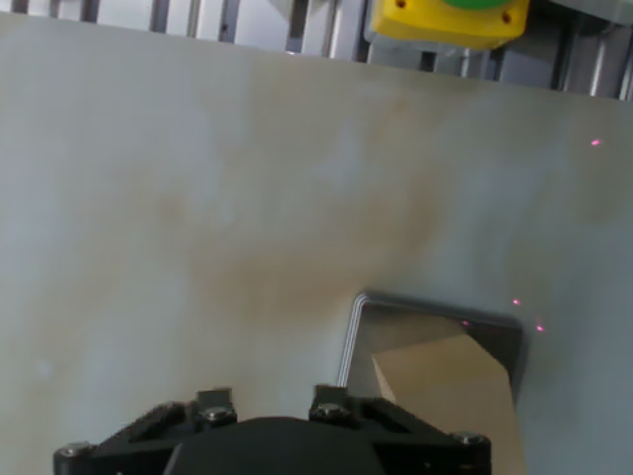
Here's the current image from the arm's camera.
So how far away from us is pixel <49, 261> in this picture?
Roughly 36cm.
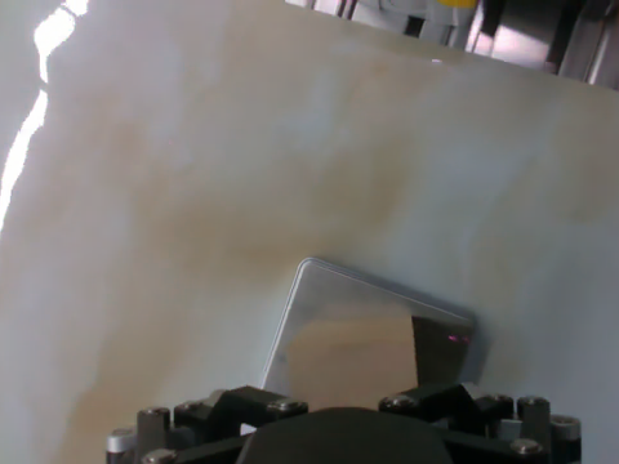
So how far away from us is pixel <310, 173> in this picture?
Roughly 34cm.
